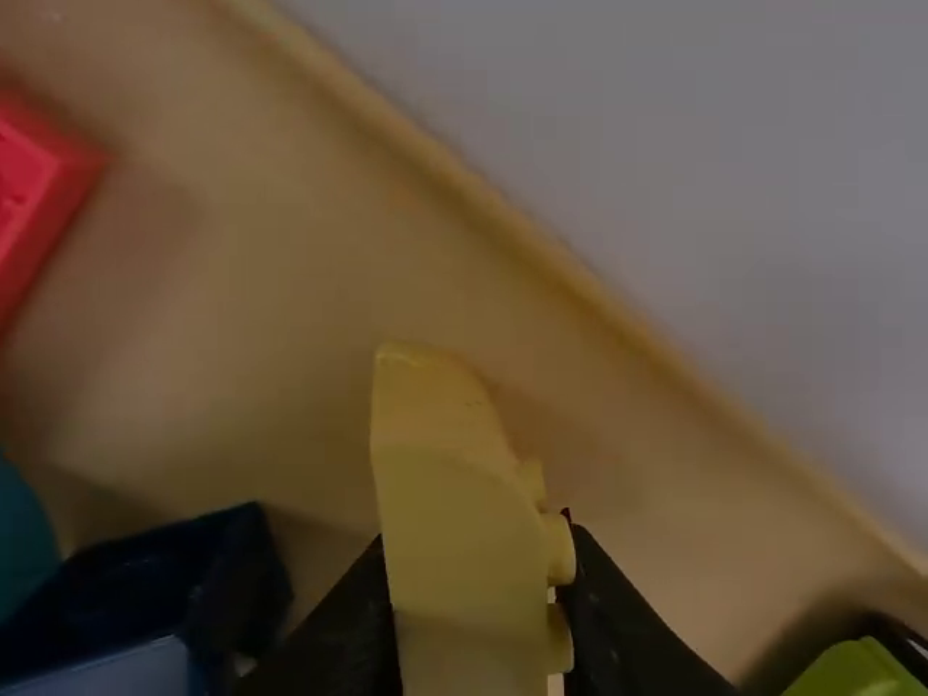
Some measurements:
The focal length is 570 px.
What's the vertical misalignment between the gripper heading and the tan tray at (x=485, y=195), seen in the wrist cam? Report lengths in inches. No need to be exact.

up: 2

lateral delta fingertips to the red block at (x=36, y=189)
Report lengths in inches. No need to be exact.

left: 2

Distance between end-effector fingertips and the sloped yellow block at (x=451, y=537)? Report lengths in inches. No need to be exact. Leave out the unit.

1

What's the depth to the tan tray at (x=485, y=195)? Report lengths in inches. No need to be exact. Leave out the unit.

3

Wrist camera view: which way, up or down, to aim the gripper at the red block at (x=36, y=189)?

up

